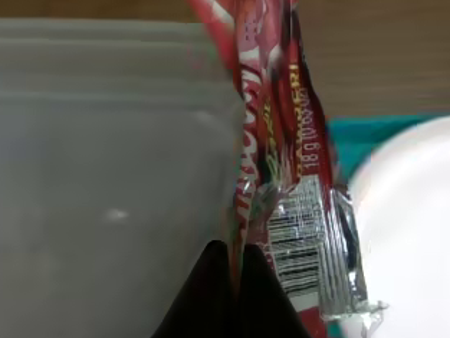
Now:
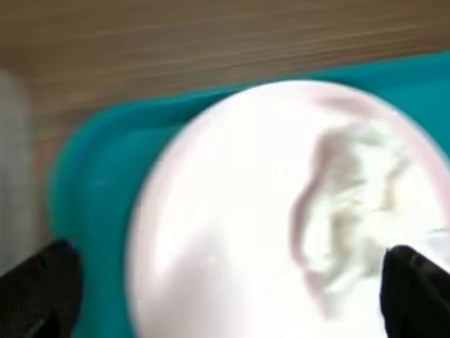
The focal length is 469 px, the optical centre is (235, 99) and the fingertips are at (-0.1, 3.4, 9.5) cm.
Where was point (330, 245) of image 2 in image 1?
out of view
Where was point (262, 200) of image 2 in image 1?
[446, 217]
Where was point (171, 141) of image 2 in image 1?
[368, 157]
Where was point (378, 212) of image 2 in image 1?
out of view
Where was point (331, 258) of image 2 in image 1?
out of view
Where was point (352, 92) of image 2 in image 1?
out of view
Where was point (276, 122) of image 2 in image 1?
out of view
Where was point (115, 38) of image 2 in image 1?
[321, 67]
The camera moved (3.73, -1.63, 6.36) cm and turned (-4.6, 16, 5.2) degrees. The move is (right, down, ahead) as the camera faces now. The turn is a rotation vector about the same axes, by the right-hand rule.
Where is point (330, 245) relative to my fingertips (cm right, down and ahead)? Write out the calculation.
Same point in image 1: out of view, so can't triangulate
Depth: about 26.2 cm
Right of the camera = (x - centre x) * depth / focal length = (330 - 235) * 26.2 / 469 = 5.3 cm
Down from the camera = (y - centre y) * depth / focal length = (245 - 99) * 26.2 / 469 = 8.2 cm
Offset = (right, down, depth) - fingertips = (5.3, 8.2, 26.2) - (-0.1, 3.4, 9.5) = (5.4, 4.8, 16.7) cm
Between the fingers? no
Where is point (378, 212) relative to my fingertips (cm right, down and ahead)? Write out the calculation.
Same point in image 1: out of view, so can't triangulate
Depth: about 26.4 cm
Right of the camera = (x - centre x) * depth / focal length = (378 - 235) * 26.4 / 469 = 8.0 cm
Down from the camera = (y - centre y) * depth / focal length = (212 - 99) * 26.4 / 469 = 6.4 cm
Offset = (right, down, depth) - fingertips = (8.0, 6.4, 26.4) - (-0.1, 3.4, 9.5) = (8.1, 3.0, 16.9) cm
Between the fingers? no
